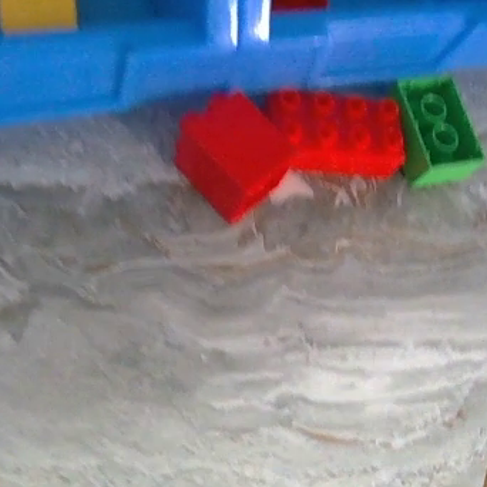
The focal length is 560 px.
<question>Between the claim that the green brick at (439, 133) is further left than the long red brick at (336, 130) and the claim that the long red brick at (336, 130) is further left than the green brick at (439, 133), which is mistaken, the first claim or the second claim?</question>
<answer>The first claim.</answer>
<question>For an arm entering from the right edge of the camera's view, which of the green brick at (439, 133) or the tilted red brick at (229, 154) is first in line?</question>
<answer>The green brick.</answer>
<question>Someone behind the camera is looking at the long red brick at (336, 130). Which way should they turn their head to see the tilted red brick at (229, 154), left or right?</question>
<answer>Left.</answer>
